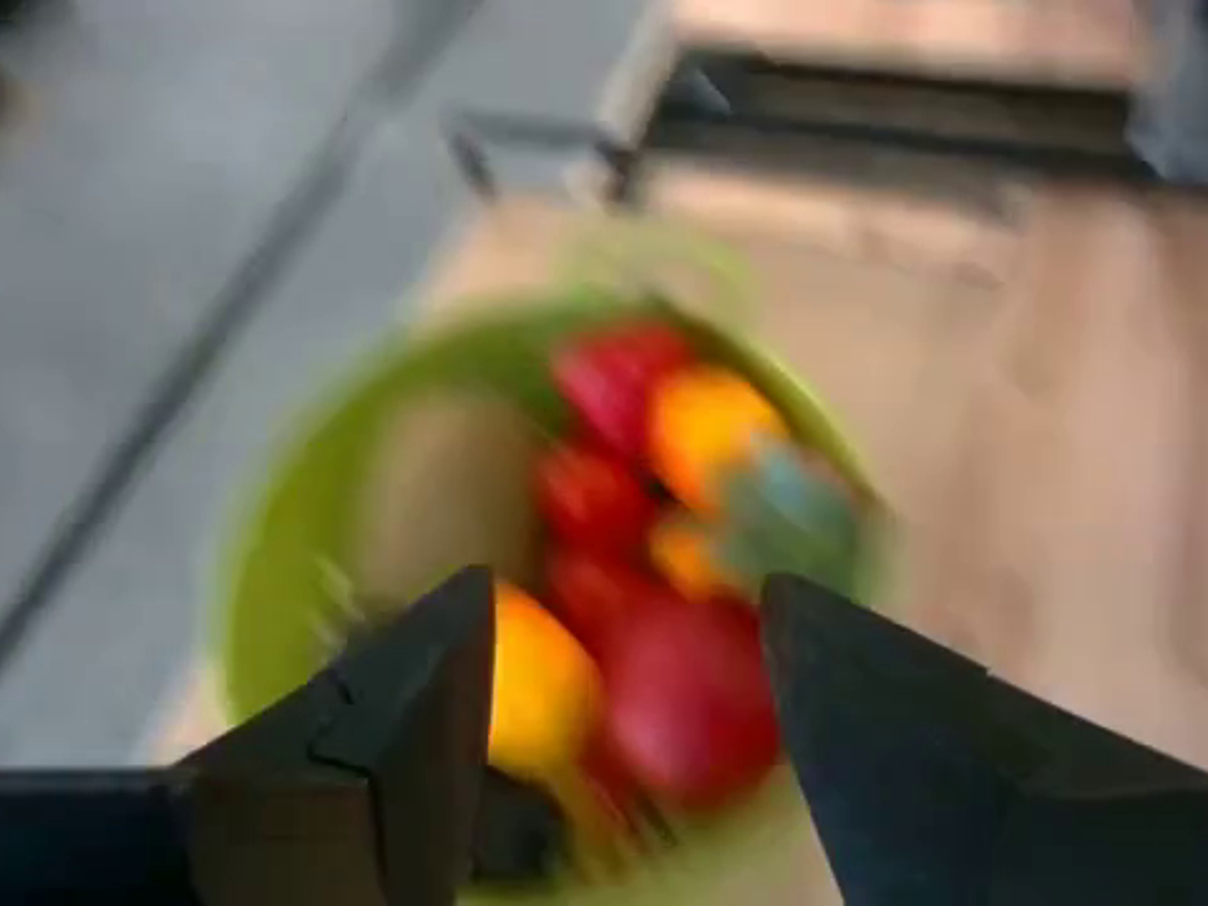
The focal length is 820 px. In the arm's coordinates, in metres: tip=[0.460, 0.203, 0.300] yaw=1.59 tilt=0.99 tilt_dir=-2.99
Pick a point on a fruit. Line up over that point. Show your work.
Fruit: pixel (612, 366)
Going straight down, the gripper lands at: (668, 737)
Error right in the image: about -0.006 m
Error up in the image: about 0.086 m
Image right, in the arm's axes = (cos(yaw), sin(yaw)) = (cos(1.59), sin(1.59)) = (-0.019, 1.000)
Image up, in the arm's axes = (-sin(yaw), cos(yaw)) = (-1.000, -0.019)
Move = error right * image right + error up * image up = -0.006 * (-0.019, 1.000) + 0.086 * (-1.000, -0.019) = (-0.086, -0.008) m
Goal = tip + move = (0.460, 0.203) + (-0.086, -0.008) = (0.374, 0.195) m
Length of the move = sqrt((-0.086)^2 + (-0.008)^2) = 0.086 m
Already lined up (within 0.02 m)? 0.086 >= 0.02, so no
